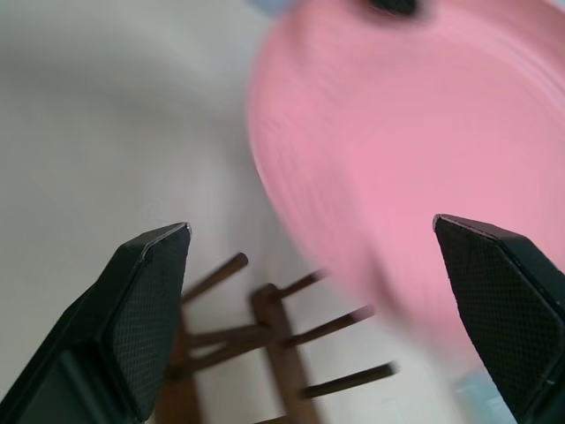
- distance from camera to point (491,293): 0.076 m.
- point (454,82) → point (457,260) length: 0.155 m.
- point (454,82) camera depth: 0.204 m.
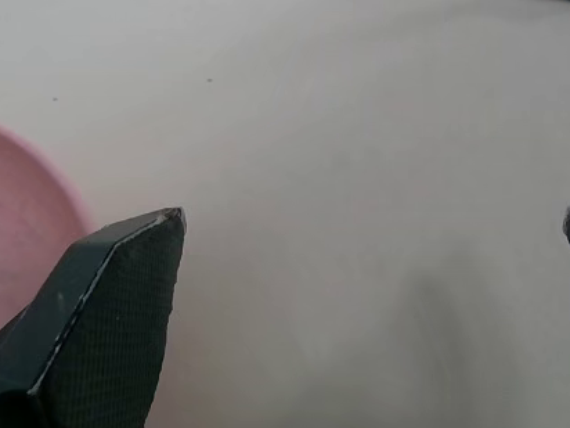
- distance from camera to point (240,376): 0.126 m.
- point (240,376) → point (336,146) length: 0.071 m.
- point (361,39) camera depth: 0.181 m.
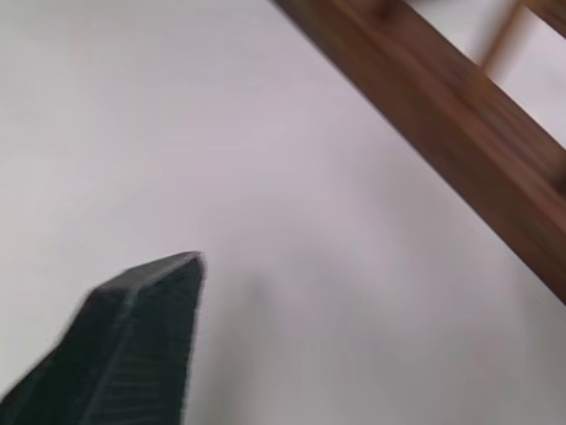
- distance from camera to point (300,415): 0.120 m.
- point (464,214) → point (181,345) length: 0.101 m.
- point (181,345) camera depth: 0.090 m.
